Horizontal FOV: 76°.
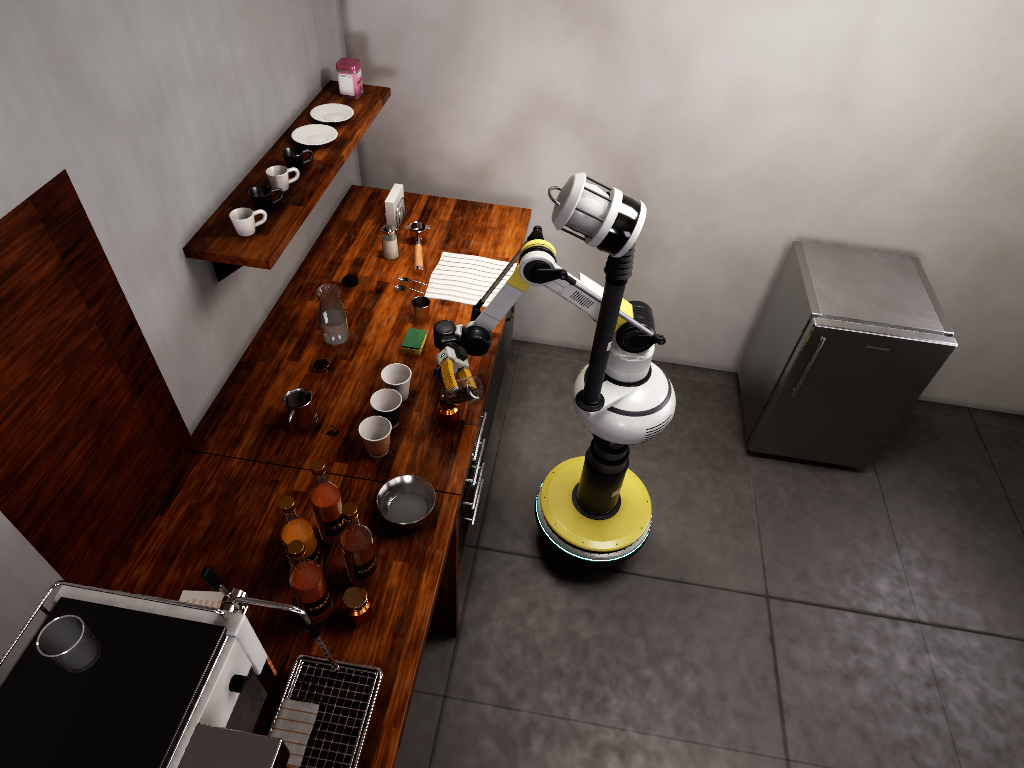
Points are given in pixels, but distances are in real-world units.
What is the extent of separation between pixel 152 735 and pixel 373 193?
2.340 metres

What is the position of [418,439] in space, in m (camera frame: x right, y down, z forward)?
(-0.281, 0.167, 1.969)

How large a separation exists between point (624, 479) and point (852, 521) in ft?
3.661

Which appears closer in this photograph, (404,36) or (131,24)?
(131,24)

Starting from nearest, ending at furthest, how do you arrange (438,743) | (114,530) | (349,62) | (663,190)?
1. (114,530)
2. (438,743)
3. (349,62)
4. (663,190)

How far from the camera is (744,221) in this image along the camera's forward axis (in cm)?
291.0

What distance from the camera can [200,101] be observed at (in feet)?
5.667

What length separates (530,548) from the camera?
274.5 cm

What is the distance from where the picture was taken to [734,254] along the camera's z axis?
303.7 centimetres

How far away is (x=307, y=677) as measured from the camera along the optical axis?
1.453 meters

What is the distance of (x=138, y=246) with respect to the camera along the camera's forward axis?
157.0 centimetres

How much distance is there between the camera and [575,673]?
7.884 feet

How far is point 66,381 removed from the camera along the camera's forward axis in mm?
1403

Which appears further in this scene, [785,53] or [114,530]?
[785,53]

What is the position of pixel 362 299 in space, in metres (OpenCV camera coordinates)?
(-0.548, -0.310, 2.400)

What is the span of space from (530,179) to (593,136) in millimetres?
340

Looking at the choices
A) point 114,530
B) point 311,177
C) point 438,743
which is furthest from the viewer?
point 438,743

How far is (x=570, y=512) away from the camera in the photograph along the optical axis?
2.562 meters

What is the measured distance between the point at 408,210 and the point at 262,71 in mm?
895

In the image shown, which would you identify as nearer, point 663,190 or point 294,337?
point 294,337

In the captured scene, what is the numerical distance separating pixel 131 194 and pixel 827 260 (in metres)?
2.615

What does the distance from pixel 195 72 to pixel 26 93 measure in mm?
564

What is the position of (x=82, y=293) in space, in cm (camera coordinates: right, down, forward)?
(-92.6, -19.5, 141.0)
